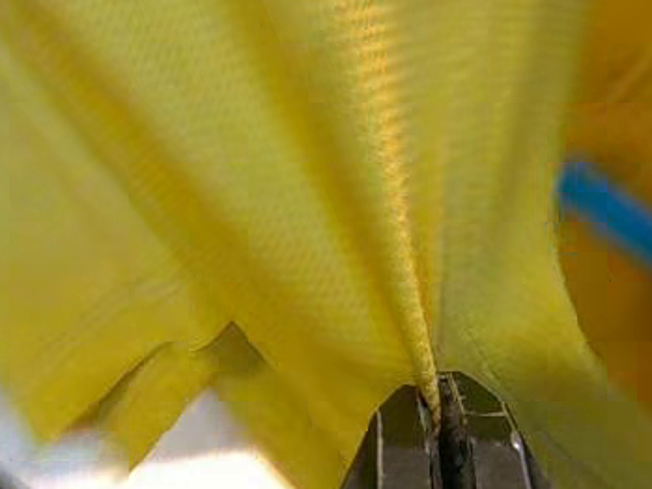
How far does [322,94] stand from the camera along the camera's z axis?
89mm

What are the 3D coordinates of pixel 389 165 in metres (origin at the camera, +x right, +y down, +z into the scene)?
(0.008, -0.009, 0.090)

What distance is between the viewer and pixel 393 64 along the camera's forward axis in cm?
8.8

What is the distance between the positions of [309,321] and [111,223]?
0.051 meters

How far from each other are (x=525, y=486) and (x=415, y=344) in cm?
2.3

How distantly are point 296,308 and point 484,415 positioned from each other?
0.104 feet

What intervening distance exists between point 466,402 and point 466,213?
2.4cm

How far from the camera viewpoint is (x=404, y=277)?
0.311 ft

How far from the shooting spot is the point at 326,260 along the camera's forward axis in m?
0.100

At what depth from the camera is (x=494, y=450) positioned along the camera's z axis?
3.32 inches

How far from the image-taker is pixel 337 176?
0.093m

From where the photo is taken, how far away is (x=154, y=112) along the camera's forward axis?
103 millimetres

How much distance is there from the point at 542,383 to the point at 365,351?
0.099 ft

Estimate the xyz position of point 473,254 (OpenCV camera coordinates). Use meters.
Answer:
(0.020, 0.001, 0.101)

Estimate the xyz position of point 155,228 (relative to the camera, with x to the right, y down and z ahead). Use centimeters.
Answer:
(-2.9, -0.3, 13.5)

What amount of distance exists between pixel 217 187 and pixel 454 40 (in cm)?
3.6

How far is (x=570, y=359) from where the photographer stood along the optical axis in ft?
0.371

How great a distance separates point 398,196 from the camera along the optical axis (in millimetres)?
92
